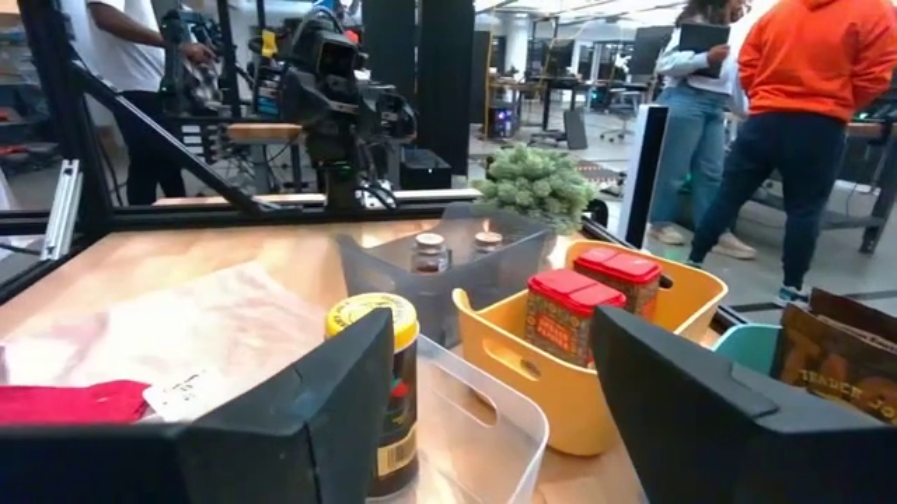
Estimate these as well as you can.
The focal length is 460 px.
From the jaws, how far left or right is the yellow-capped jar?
Left by 3.9 cm.

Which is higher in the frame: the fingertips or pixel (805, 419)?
The fingertips.

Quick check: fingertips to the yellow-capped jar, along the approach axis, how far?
10.5 cm.

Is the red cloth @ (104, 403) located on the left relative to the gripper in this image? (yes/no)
Yes.

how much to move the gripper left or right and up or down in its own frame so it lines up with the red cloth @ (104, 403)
Left by 23.7 cm / down by 14.3 cm.

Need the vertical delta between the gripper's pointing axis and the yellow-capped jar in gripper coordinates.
Down by 14.0 cm.

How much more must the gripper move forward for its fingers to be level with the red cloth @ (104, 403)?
14.6 cm.

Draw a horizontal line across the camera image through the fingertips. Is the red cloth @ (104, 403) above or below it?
Below.

